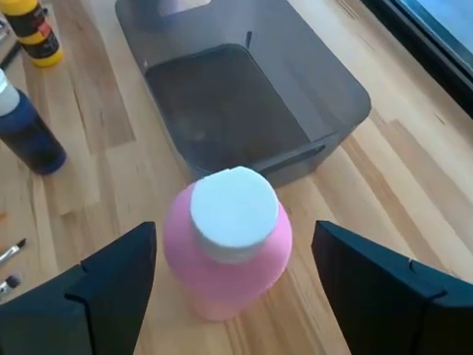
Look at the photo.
### Exchanging the pink bottle at pixel (228, 233) with the tall yellow-orange bottle at pixel (20, 19), does the tall yellow-orange bottle at pixel (20, 19) travel toward the image's right or left side?
Right.

### Which half of the photo would you search to find the tall yellow-orange bottle at pixel (20, 19), left or right?
Left.

### In a re-render with exponential distance fog, which would show stronger contrast, the blue bottle at pixel (7, 111) or the pink bottle at pixel (228, 233)?
The pink bottle.

### To put a marker next to the pink bottle at pixel (228, 233) on the side nearest the blue bottle at pixel (7, 111), should it go on the right or left of the pink bottle at pixel (228, 233) in the photo?
Left.

### Suppose the photo fades out column by column, beginning on the left. Is the blue bottle at pixel (7, 111) gone before the middle of the picture?
Yes.

